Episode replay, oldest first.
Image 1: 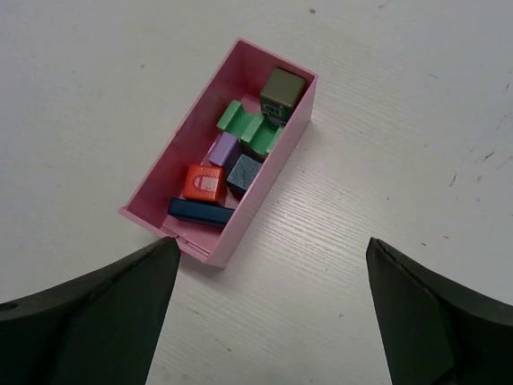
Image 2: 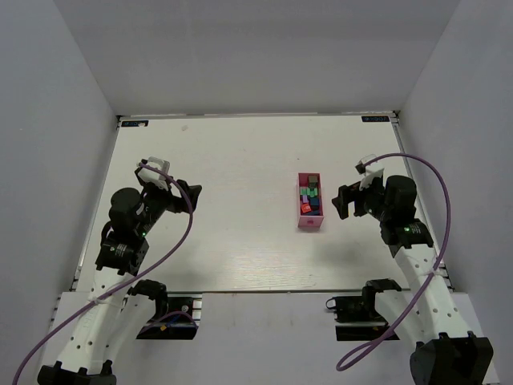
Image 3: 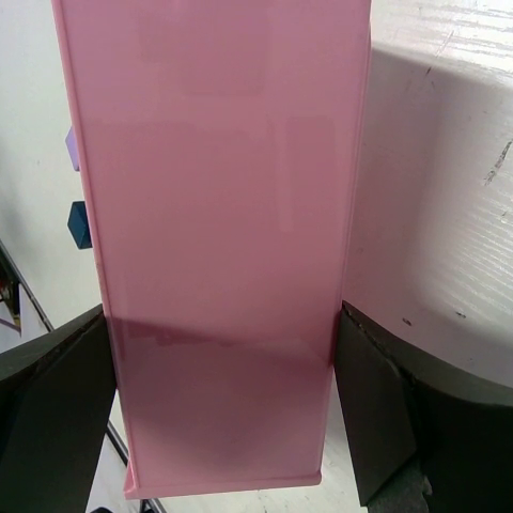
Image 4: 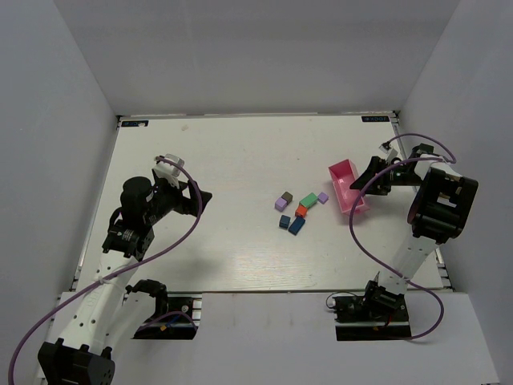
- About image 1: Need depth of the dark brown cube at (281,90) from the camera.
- 0.278 meters
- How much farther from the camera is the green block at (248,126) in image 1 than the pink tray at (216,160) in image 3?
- 0.198 meters
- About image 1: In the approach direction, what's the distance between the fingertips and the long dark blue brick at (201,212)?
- 0.097 meters
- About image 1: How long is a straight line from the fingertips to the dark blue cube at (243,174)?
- 0.157 meters
